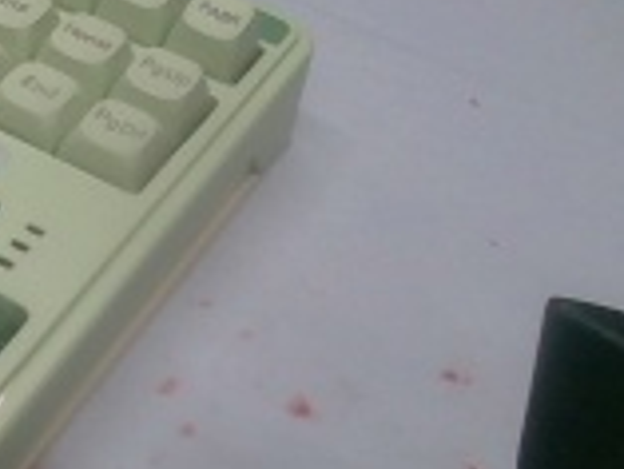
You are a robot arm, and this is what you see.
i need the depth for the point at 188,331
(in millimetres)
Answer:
Maybe 182 mm.
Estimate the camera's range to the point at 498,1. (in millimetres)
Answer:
I'd say 368 mm.
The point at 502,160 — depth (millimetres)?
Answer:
Around 279 mm.
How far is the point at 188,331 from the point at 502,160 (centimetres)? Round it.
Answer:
I'd say 13 cm.
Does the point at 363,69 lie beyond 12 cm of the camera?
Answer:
Yes
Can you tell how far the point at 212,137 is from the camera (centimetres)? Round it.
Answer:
I'd estimate 19 cm.
